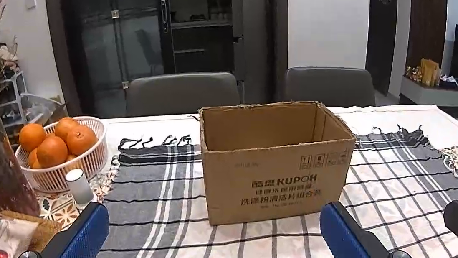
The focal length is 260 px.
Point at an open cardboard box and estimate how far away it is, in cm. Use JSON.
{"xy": [275, 168], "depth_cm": 35.6}
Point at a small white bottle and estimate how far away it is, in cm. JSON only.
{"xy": [79, 185], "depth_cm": 43.3}
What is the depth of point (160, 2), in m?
1.46
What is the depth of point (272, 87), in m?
1.77
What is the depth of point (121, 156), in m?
0.60
